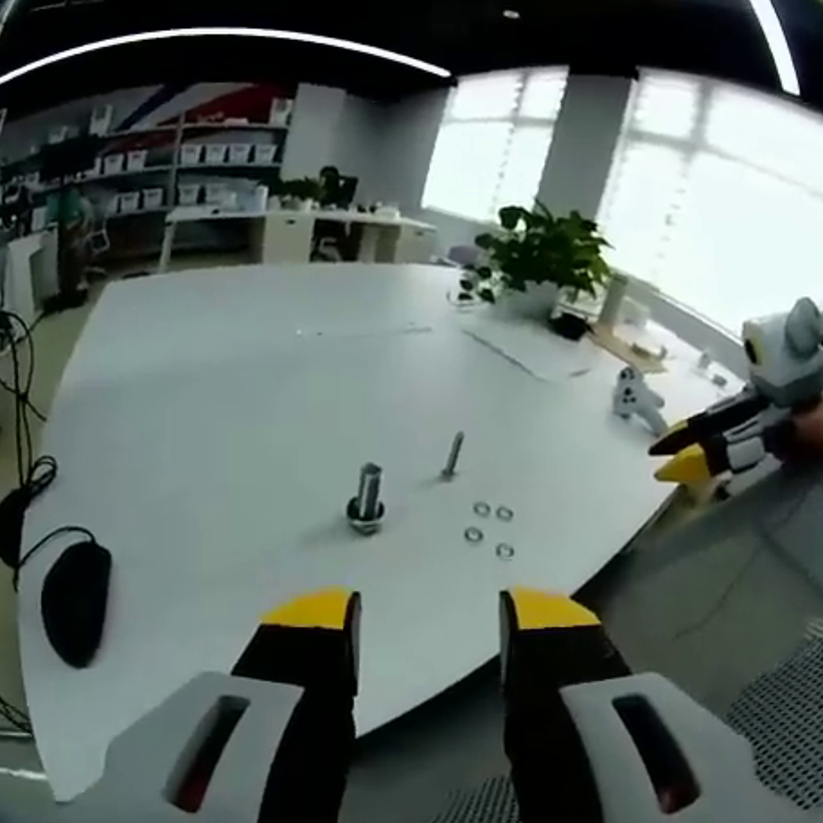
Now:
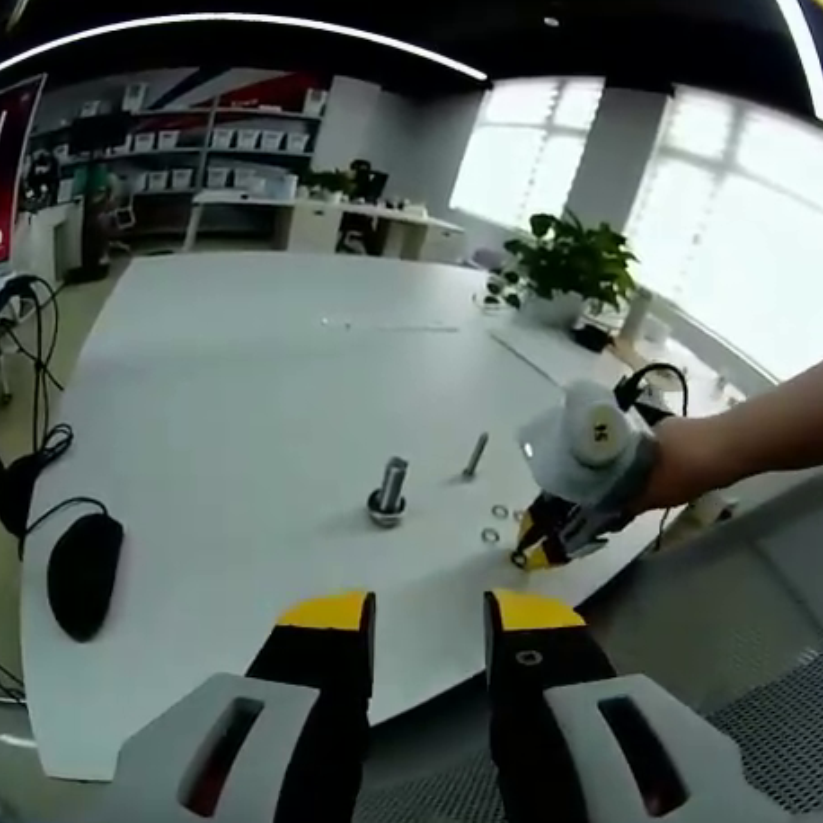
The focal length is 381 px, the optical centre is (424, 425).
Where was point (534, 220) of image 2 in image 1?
[503, 212]
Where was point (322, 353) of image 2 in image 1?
[296, 364]
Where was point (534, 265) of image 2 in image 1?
[506, 258]
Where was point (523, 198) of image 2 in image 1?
[495, 191]
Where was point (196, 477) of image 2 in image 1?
[178, 498]
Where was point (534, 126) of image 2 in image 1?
[501, 120]
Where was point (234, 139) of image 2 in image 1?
[202, 154]
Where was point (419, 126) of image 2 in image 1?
[386, 128]
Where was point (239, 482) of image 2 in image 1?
[220, 500]
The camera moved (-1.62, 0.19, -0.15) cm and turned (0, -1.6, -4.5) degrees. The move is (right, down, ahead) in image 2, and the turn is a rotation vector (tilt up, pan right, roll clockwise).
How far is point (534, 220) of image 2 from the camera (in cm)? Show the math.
Match in image 1: (503, 212)
Lens distortion: too large to triangulate
Depth by eye ≈ 98.1 cm
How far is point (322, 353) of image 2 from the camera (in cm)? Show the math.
Match in image 1: (296, 364)
Lens distortion: small
Without the rotation = (296, 364) rotated by (0, 1.6, 4.5) degrees = (313, 355)
Shift in x = 313 - 322 = -9 px, too small to triangulate
Depth by eye ≈ 57.1 cm
